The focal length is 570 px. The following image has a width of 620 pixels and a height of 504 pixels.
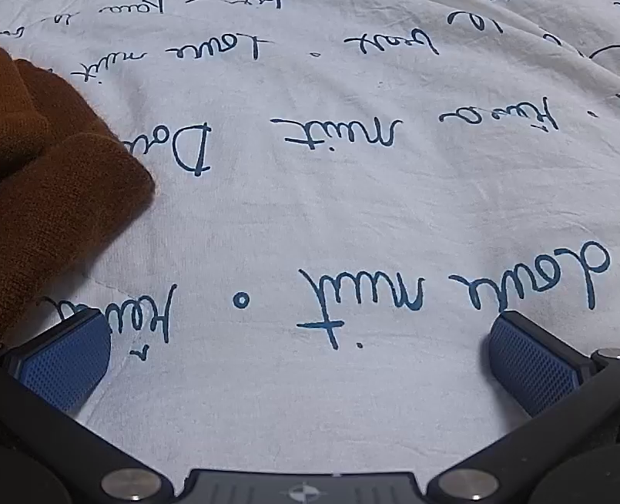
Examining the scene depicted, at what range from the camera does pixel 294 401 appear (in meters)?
0.12

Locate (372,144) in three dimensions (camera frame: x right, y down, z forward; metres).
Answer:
(0.021, -0.035, 0.186)

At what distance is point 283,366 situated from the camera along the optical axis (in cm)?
12.9

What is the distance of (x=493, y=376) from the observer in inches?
4.87

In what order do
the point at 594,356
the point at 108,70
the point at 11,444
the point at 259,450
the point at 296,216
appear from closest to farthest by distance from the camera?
the point at 11,444 → the point at 594,356 → the point at 259,450 → the point at 296,216 → the point at 108,70

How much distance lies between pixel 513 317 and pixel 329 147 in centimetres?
8.9

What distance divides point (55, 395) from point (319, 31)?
7.93 inches

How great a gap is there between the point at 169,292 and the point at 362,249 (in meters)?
0.05

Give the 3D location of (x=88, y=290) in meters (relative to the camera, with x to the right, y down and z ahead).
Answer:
(-0.059, 0.011, 0.147)

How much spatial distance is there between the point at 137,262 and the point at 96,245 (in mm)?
13

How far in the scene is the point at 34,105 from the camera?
7.89 inches

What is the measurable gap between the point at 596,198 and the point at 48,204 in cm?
16.2

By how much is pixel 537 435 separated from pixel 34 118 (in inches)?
6.75

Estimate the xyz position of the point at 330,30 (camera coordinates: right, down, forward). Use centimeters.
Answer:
(0.9, -10.0, 24.7)

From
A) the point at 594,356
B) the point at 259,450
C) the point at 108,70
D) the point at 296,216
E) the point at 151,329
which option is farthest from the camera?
the point at 108,70

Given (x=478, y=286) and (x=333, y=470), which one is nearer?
(x=333, y=470)

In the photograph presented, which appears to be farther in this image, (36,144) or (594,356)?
(36,144)

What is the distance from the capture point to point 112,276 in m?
0.15

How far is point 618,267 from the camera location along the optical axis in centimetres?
14.5

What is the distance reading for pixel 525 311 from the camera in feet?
0.45

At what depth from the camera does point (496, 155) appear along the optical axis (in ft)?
0.59

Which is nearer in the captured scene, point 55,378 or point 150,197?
point 55,378

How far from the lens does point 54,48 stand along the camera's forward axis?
0.25 metres
